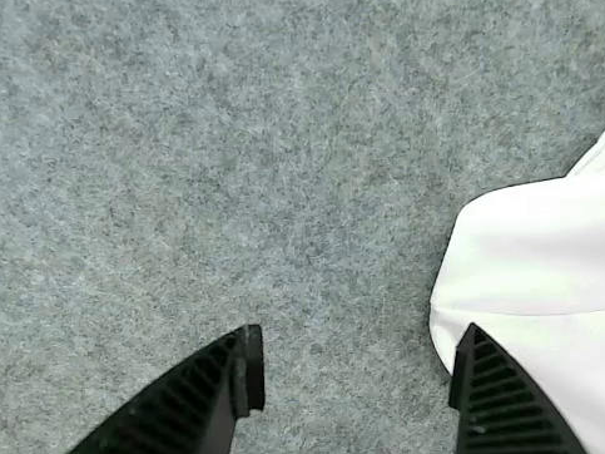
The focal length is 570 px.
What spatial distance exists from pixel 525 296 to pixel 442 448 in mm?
72

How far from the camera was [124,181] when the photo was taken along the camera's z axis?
198 millimetres

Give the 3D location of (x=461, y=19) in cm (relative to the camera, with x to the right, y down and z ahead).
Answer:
(5.1, -6.6, 18.7)

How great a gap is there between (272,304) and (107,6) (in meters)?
0.114

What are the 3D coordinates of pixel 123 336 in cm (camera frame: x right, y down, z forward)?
(-6.7, 4.1, 20.9)

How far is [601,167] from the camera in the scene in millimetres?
190

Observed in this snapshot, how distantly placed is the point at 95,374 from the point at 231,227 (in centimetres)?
7.8

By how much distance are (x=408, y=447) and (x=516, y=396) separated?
12.6cm

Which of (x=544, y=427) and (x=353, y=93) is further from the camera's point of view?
(x=353, y=93)

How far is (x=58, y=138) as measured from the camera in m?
0.195

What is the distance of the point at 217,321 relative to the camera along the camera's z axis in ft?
0.681

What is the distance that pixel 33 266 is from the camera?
20.4 centimetres

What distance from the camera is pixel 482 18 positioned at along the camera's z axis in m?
0.187

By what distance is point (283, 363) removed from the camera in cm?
21.0

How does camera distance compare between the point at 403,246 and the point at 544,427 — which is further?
the point at 403,246

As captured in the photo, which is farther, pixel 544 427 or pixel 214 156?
pixel 214 156

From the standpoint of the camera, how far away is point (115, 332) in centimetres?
20.9

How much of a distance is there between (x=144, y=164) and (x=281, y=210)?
5.0 centimetres

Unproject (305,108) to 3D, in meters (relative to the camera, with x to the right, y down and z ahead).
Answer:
(0.001, -0.040, 0.193)

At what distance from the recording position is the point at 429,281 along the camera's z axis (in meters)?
0.204
